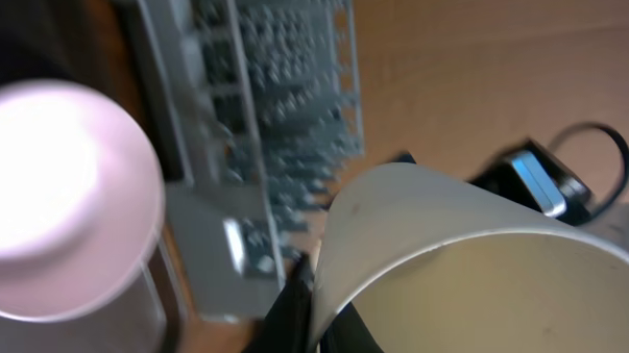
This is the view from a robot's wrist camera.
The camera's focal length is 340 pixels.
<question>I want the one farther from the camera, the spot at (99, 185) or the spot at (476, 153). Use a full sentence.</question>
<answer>Between the spot at (99, 185) and the spot at (476, 153), the object deeper in the scene is the spot at (476, 153).</answer>
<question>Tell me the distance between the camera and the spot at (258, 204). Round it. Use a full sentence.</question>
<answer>The spot at (258, 204) sits 11 inches from the camera.</answer>
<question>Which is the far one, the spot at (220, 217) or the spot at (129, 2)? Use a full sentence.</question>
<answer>Depth comparison of the spot at (220, 217) and the spot at (129, 2): the farther is the spot at (220, 217).</answer>
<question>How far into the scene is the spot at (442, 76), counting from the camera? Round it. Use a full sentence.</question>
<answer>The range from the camera to the spot at (442, 76) is 31 inches.</answer>
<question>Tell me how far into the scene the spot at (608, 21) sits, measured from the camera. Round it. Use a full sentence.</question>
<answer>The distance between the camera and the spot at (608, 21) comes out to 27 inches.</answer>
